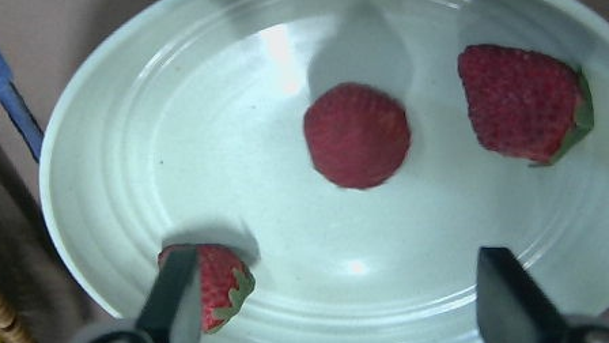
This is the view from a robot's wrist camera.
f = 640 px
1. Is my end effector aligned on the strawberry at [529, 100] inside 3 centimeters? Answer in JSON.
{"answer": false}
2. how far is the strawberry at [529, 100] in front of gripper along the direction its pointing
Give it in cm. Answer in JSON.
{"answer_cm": 1.8}
